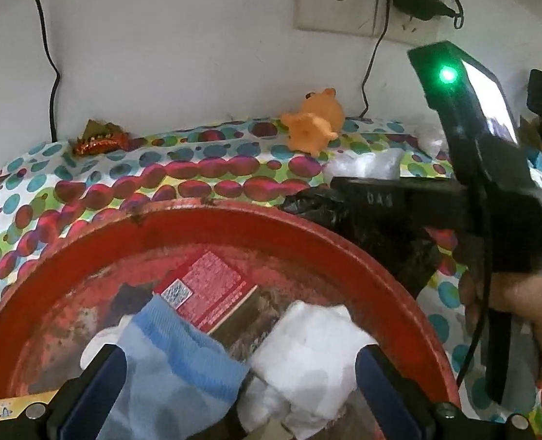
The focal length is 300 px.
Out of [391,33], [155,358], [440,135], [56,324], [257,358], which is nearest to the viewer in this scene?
[155,358]

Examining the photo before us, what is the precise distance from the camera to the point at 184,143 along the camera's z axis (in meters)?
0.314

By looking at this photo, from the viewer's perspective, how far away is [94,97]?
27.6 cm

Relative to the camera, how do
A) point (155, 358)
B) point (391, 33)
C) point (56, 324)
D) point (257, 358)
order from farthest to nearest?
point (391, 33)
point (56, 324)
point (257, 358)
point (155, 358)

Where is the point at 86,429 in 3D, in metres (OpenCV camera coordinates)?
(-0.052, 0.059, 0.058)

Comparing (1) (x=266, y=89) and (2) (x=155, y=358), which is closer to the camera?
(2) (x=155, y=358)

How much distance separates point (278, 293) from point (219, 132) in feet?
0.669

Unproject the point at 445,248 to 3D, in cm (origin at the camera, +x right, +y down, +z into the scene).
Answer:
(15.9, 2.0, 24.0)

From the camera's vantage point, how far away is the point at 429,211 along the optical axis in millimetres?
141

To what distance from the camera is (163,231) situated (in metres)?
0.210

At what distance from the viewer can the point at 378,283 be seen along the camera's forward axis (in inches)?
6.86

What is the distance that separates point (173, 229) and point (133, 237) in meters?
0.032

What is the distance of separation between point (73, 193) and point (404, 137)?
386 mm

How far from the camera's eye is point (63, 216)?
0.785 ft

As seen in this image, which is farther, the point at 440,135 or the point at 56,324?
the point at 440,135

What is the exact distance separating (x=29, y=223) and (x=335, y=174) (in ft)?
0.957

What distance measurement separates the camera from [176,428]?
9.3 centimetres

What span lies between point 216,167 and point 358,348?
0.215 meters

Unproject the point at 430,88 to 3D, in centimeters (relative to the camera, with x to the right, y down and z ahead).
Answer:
(8.5, -7.2, 13.2)

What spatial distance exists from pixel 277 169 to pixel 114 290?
0.602 ft

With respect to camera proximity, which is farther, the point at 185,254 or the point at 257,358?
the point at 185,254

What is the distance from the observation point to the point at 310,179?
283 mm

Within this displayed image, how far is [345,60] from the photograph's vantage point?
30.0cm
